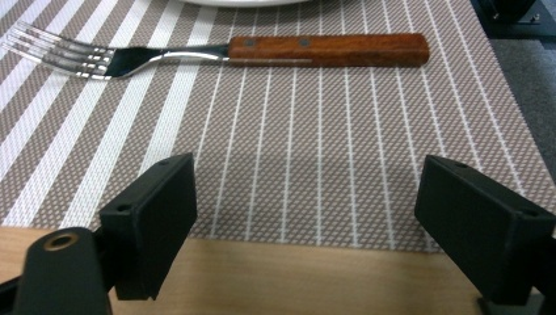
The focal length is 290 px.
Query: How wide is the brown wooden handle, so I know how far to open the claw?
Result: 15 millimeters.
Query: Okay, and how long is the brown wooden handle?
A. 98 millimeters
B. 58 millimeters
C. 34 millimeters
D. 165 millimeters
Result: A.
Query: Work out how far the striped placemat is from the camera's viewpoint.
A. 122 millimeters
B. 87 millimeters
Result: A.
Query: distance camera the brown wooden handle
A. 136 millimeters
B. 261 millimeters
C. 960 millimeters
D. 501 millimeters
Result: A.
